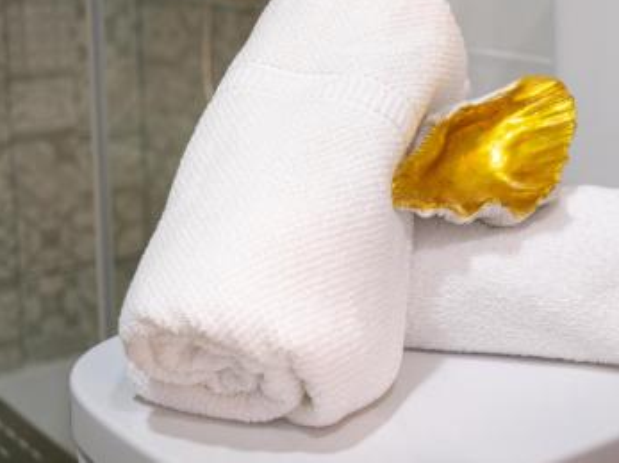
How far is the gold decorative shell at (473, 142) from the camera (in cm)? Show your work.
Opposite edges: (392, 199), (577, 120)
True span ≈ 14.7 cm
Span in pixels = √((577 - 392)² + (199 - 120)²) = 201 px
Focal length ≈ 1130 px
Distance = focal length × true span / span in pixels = 1130 × 14.7 / 201 = 82.6 cm
